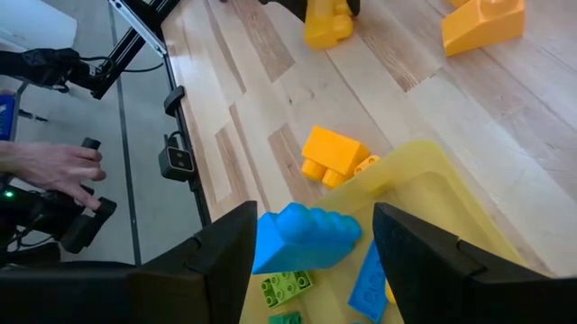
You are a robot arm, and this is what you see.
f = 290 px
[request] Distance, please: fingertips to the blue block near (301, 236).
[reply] About 4.5 inches
